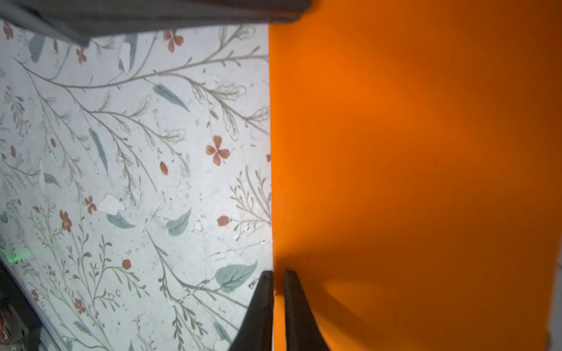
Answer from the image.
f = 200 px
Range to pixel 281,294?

approximately 9.8 cm

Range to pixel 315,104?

approximately 7.8 cm

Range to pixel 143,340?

approximately 15.1 cm

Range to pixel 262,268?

approximately 10.3 cm

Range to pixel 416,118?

approximately 6.7 cm

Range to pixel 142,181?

approximately 12.9 cm

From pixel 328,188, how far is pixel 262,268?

approximately 5.5 cm

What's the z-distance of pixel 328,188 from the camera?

approximately 8.0 cm

